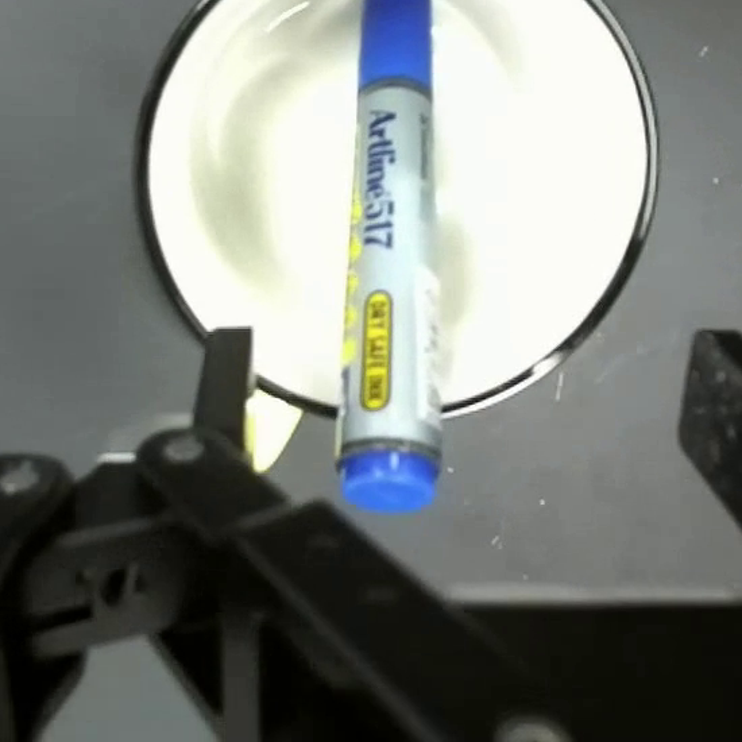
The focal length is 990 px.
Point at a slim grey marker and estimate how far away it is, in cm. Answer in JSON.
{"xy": [394, 236], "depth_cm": 18.3}
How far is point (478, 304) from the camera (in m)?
0.188
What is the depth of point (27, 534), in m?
0.102
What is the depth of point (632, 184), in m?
0.176
